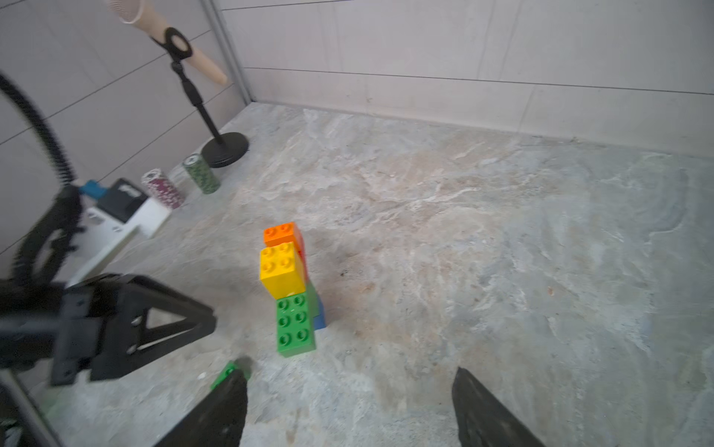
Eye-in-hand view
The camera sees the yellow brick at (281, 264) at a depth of 227 millimetres.
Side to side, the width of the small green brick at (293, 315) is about 34 millimetres.
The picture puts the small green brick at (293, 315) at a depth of 241 millimetres.
